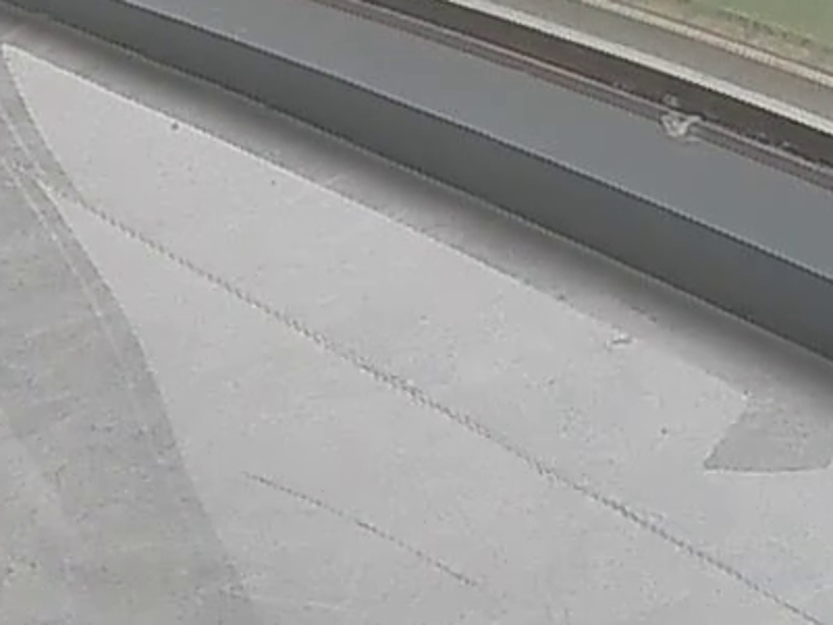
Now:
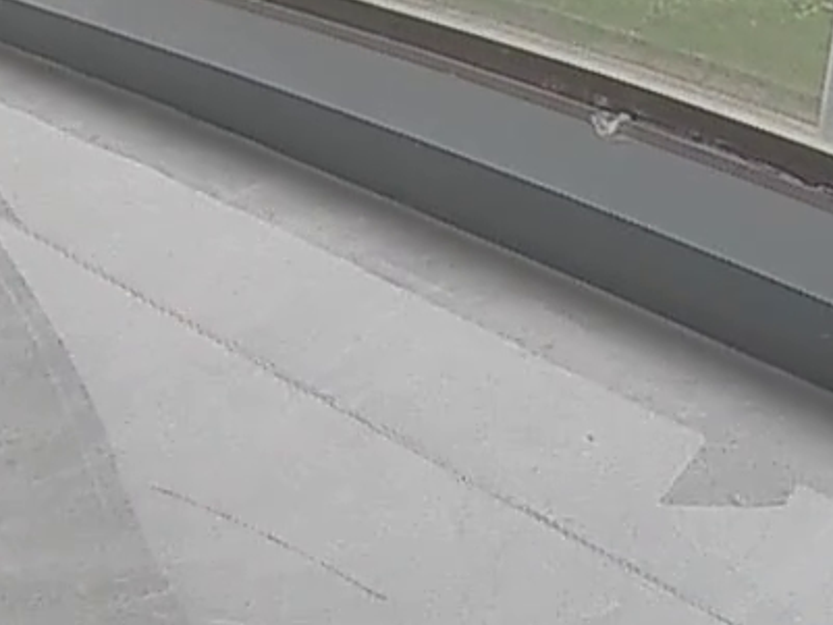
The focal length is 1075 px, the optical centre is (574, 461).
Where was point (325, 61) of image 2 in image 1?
[401, 56]
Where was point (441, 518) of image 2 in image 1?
[525, 507]
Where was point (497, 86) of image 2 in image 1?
[570, 84]
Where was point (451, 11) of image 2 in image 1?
[525, 9]
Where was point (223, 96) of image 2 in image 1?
[301, 89]
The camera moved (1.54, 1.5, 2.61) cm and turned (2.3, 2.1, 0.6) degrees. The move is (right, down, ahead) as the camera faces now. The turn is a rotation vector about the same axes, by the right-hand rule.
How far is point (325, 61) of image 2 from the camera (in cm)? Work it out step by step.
Same point in image 1: (401, 56)
Lens distortion: too large to triangulate
Depth ≈ 55.6 cm
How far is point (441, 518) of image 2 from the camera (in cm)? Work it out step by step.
Same point in image 1: (525, 507)
Lens distortion: small
Without the rotation = (525, 507) rotated by (-2.3, -2.1, -0.6) degrees = (486, 551)
Parallax in x = 486 − 441 = 45 px
Pixels from centre = 486 − 574 = -88 px
Depth = (focal length × move right − pixels from centre × move ahead) ÷ parallax = (1075 × 1.54 − (-88) × 2.61) ÷ 45 = (1655.5 − (-229.68)) ÷ 45 = 1885.18 ÷ 45 = 41.9 cm
